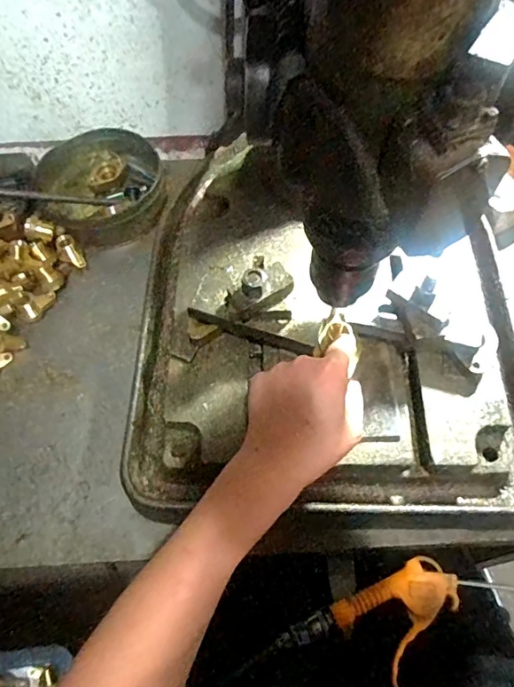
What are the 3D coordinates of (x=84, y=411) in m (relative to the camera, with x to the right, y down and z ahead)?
(-0.179, 0.070, 0.523)

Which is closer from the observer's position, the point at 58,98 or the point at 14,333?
the point at 14,333

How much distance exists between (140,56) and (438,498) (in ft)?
3.680

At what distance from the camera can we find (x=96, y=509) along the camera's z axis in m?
0.477

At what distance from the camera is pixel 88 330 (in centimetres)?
57.3

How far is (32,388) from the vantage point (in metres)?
0.539

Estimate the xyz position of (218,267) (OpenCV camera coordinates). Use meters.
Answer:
(-0.040, -0.078, 0.519)

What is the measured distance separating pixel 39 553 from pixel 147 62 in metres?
1.081

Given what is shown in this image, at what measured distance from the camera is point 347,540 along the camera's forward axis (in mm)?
460

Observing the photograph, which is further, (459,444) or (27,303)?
(27,303)

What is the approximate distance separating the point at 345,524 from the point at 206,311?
23.3 cm

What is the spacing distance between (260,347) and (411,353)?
143 millimetres

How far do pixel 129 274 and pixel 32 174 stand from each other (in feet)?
0.564

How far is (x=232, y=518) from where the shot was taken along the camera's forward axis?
0.317 meters

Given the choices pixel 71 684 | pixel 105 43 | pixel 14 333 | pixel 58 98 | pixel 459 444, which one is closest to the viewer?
pixel 71 684

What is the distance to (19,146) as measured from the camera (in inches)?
53.37

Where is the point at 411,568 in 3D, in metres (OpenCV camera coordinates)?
(0.162, 0.236, 0.528)

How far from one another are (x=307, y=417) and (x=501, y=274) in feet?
1.051

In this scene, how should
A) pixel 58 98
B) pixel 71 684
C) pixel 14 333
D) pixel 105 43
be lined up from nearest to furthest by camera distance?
pixel 71 684 → pixel 14 333 → pixel 105 43 → pixel 58 98

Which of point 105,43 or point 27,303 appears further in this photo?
point 105,43

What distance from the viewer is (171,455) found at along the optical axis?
1.462 feet

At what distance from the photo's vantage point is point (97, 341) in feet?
1.854

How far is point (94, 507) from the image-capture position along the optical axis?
47.8cm
